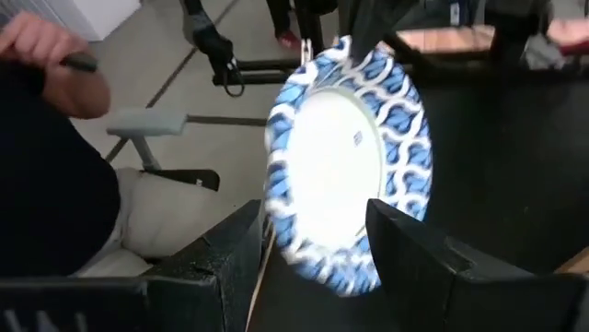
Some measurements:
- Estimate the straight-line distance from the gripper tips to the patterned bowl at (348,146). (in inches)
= 5
